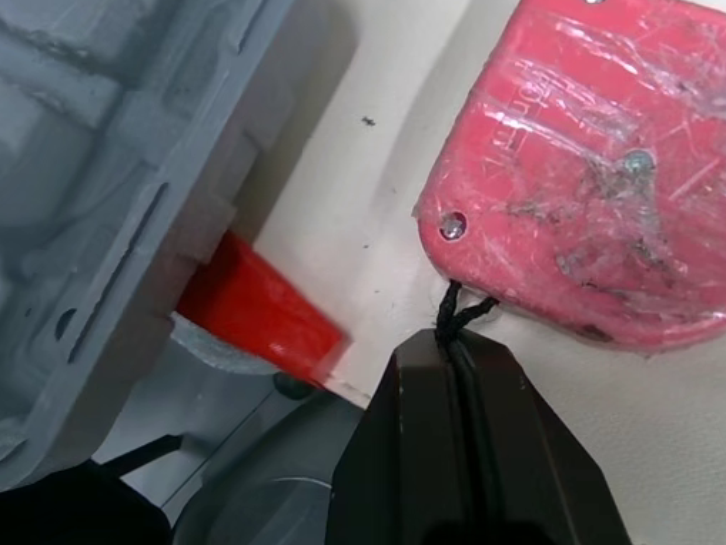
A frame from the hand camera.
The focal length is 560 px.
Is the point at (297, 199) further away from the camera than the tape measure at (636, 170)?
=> yes
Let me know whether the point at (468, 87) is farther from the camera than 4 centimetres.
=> yes
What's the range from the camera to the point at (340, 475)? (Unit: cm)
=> 6.9 centimetres
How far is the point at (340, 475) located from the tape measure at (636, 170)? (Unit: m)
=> 0.062 metres
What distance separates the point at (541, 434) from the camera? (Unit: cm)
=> 7.0 centimetres
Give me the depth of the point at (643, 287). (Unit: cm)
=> 8.1 centimetres
